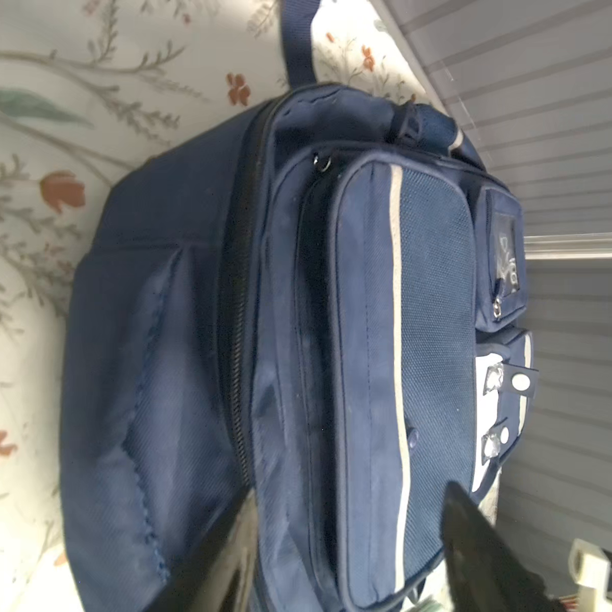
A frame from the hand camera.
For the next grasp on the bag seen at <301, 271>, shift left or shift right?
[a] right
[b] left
b
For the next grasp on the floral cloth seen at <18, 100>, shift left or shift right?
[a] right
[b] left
b
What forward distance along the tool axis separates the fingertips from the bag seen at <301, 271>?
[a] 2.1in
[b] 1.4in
a
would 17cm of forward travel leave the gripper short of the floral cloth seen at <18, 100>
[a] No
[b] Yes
a
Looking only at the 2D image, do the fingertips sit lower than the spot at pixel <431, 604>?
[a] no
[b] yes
a
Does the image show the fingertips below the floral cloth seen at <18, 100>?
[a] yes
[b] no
a
